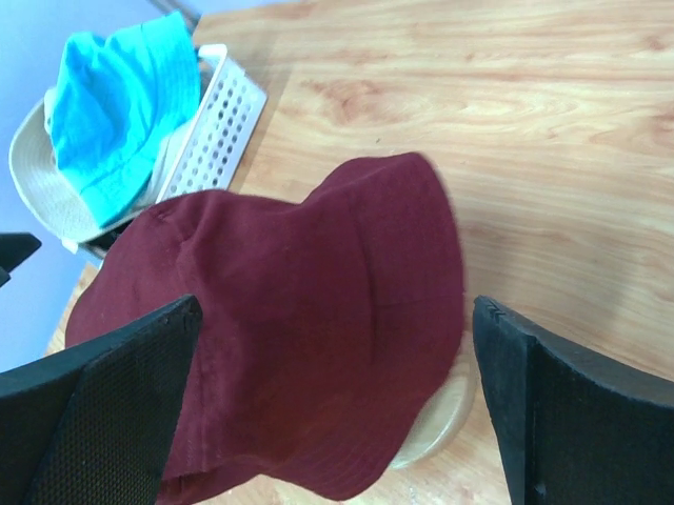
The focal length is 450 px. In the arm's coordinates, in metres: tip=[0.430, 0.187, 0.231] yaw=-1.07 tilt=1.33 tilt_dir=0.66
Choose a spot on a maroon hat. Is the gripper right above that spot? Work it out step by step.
Maroon hat: pixel (323, 278)
Going straight down, the gripper lands at: (435, 351)
Gap right in the picture ≈ -0.021 m
Gap up in the picture ≈ 0.022 m
Picture right, in the arm's axes = (cos(yaw), sin(yaw)) = (cos(-1.07), sin(-1.07)) = (0.480, -0.877)
Picture up, in the arm's axes = (-sin(yaw), cos(yaw)) = (0.877, 0.480)
Move = gap right · picture right + gap up · picture up = -0.021 · (0.480, -0.877) + 0.022 · (0.877, 0.480) = (0.009, 0.029) m
Target = tip + move = (0.430, 0.187) + (0.009, 0.029) = (0.439, 0.216) m
Length of the move = √(0.009² + 0.029²) = 0.030 m
Lined up (within 0.02 m)? 0.030 ≥ 0.02, so no
